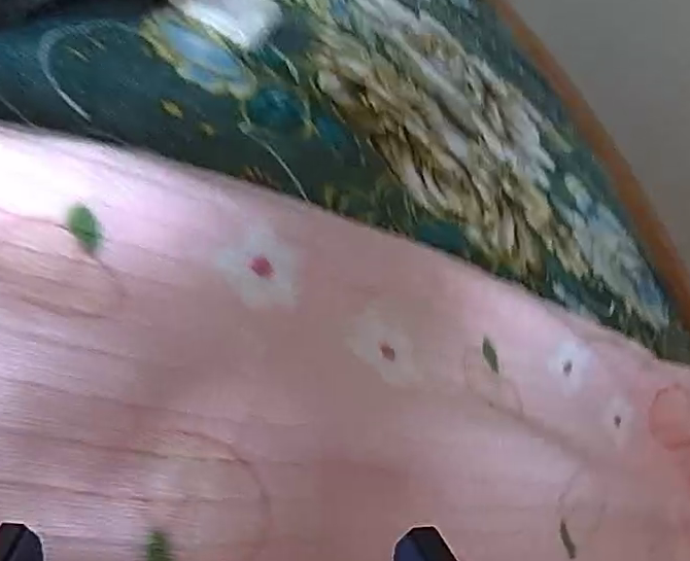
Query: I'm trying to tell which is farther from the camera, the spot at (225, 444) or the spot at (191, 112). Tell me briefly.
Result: The spot at (191, 112) is further.
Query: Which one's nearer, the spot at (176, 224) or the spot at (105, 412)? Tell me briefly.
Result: Closer: the spot at (105, 412)
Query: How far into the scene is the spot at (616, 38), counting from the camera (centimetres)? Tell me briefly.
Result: That's 217.1 cm.
